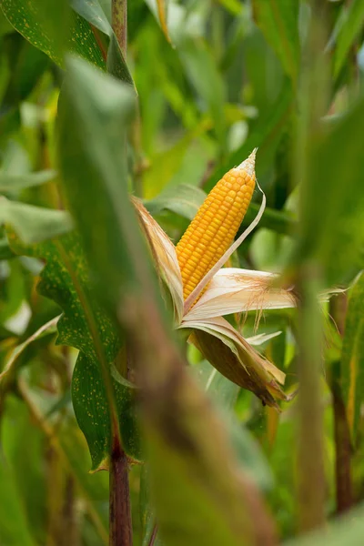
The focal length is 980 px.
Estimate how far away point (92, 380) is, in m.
1.088
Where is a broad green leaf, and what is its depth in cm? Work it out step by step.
Position in the image: (98, 172)
Edge pixels: (84, 63), (113, 305)
Span in pixels = √((113 - 84)² + (305 - 63)²) = 244 px
True span ≈ 18.1 cm
Distance = focal length × true span / span in pixels = 980 × 18.1 / 244 = 72.7 cm
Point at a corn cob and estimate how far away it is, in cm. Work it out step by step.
Position in the image: (216, 223)
Edge pixels: (183, 294), (254, 150)
Span in pixels = √((254 - 183)² + (294 - 150)²) = 161 px
True span ≈ 18.4 cm
Distance = focal length × true span / span in pixels = 980 × 18.4 / 161 = 112.0 cm
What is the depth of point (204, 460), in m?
0.693
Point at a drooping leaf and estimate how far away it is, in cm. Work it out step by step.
Position in the image: (89, 343)
Edge pixels: (53, 239), (131, 460)
Span in pixels = √((131 - 53)² + (460 - 239)²) = 234 px
True span ≈ 25.2 cm
Distance = focal length × true span / span in pixels = 980 × 25.2 / 234 = 105.5 cm
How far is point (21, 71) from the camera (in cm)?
166.3
